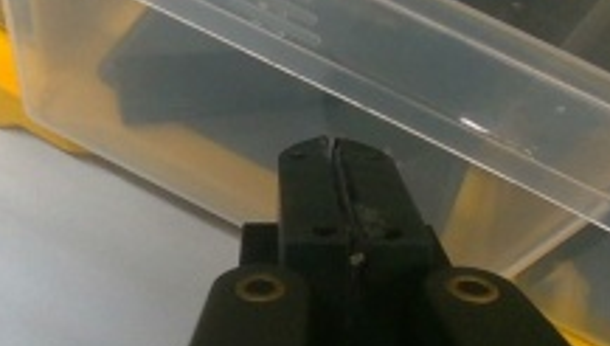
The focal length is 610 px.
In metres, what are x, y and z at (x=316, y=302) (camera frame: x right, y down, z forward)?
(0.001, 0.016, 0.079)

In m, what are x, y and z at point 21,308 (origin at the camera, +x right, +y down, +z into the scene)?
(-0.069, 0.033, 0.145)

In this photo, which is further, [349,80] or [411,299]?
[349,80]

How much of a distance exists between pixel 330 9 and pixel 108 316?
0.318 feet

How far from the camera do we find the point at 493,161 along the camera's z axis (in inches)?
4.11

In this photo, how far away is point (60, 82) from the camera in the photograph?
14.4cm

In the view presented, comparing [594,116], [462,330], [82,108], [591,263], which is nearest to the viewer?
[462,330]

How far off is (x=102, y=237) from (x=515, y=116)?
0.360 feet

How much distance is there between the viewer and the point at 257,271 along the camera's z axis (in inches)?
2.98

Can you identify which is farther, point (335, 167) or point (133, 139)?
point (133, 139)

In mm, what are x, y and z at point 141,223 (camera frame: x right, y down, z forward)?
(-45, 14, 165)

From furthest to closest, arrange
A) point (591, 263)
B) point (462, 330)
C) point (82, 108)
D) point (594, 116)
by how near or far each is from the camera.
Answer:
point (82, 108) → point (591, 263) → point (594, 116) → point (462, 330)

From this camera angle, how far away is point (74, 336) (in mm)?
145

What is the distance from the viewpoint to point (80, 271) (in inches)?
6.04

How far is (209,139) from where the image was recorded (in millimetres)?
138

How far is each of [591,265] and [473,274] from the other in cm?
6.5

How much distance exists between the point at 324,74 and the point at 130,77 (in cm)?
5.6

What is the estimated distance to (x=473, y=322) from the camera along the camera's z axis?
0.222 ft

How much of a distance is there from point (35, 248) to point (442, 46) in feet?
0.378

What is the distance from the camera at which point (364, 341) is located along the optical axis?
7.9 cm

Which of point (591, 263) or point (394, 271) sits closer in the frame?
point (394, 271)

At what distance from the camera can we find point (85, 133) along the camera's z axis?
155 millimetres
